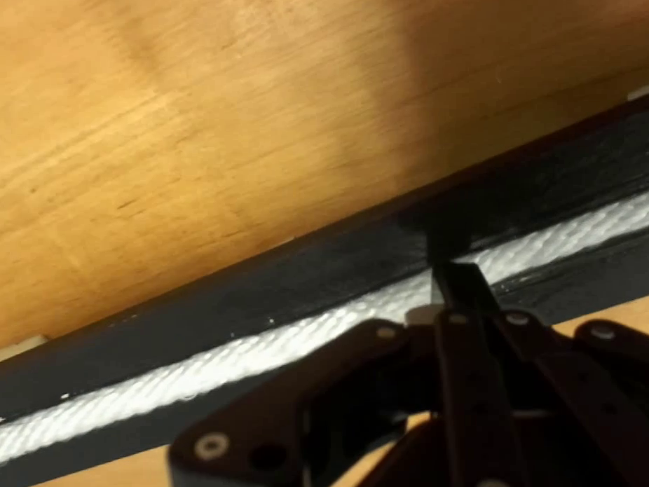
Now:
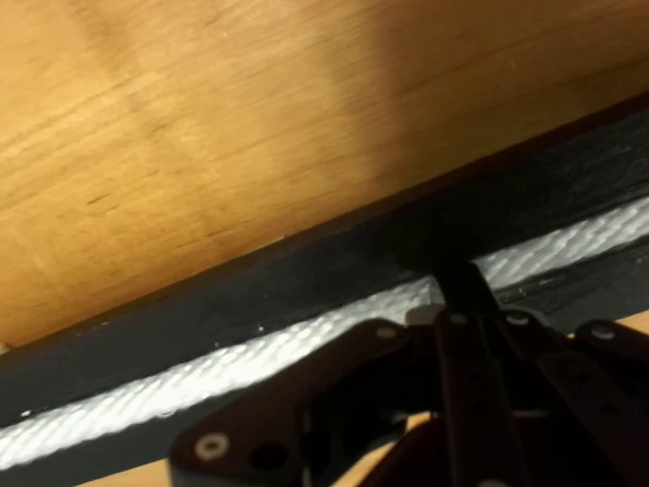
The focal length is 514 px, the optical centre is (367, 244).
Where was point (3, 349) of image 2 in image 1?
[41, 340]
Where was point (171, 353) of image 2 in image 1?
[193, 342]
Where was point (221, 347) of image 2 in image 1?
[237, 338]
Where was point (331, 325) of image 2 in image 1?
[335, 321]
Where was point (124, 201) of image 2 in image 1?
[150, 206]
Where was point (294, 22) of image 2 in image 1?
[301, 45]
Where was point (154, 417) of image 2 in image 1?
[178, 400]
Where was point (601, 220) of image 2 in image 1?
[573, 223]
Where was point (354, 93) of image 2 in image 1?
[356, 108]
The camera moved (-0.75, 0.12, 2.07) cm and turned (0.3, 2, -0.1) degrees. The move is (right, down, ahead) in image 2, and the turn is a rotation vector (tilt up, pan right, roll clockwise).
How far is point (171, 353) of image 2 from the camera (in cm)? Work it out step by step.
In image 1: (193, 342)
Lens distortion: small
Without the rotation = (193, 342) rotated by (-0.3, -2, 0.1) degrees = (172, 346)
Parallax in y = 346 - 353 = -7 px, too small to triangulate
Estimated depth ≈ 19.3 cm
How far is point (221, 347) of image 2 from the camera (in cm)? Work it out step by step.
In image 1: (237, 338)
Lens distortion: small
Without the rotation = (237, 338) rotated by (-0.3, -2, 0.1) degrees = (217, 341)
Parallax in y = 341 - 347 = -6 px, too small to triangulate
Estimated depth ≈ 19.0 cm
